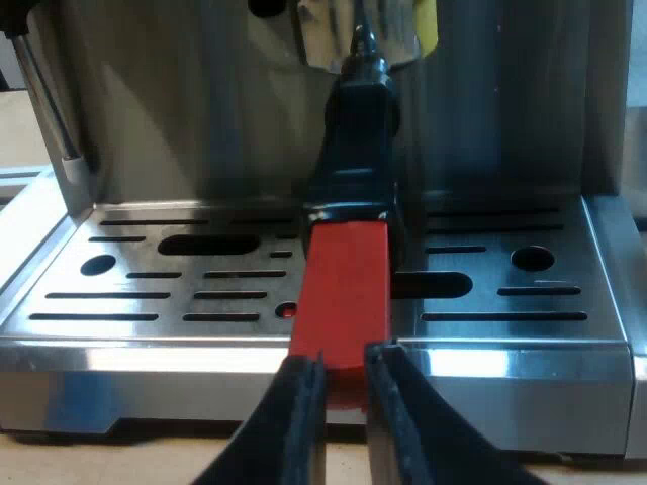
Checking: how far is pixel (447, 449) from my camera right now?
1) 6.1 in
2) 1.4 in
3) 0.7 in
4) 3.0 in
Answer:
4
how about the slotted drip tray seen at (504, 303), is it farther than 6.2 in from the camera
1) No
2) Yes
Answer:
2
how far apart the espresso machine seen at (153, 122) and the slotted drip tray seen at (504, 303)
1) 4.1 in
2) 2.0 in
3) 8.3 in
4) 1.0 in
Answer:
3
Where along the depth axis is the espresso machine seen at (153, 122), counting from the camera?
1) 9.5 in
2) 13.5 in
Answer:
2
